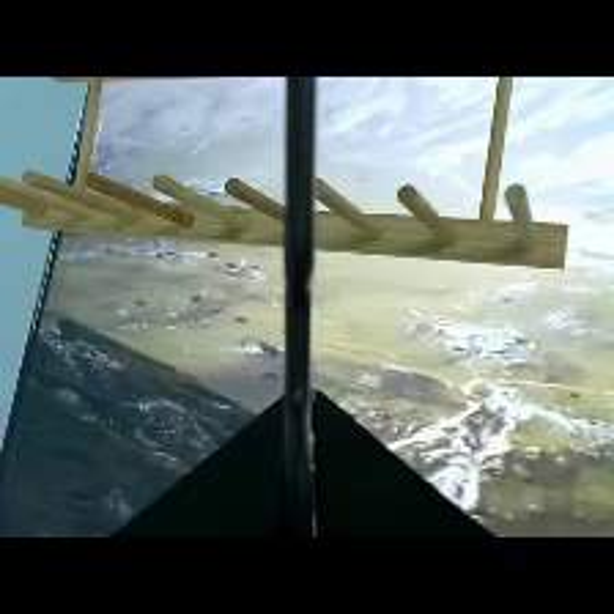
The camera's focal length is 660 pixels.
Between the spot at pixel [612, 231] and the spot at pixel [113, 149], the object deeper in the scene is the spot at pixel [113, 149].
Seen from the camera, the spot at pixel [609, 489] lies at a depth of 0.301m.
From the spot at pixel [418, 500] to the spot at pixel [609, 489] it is 0.223m.
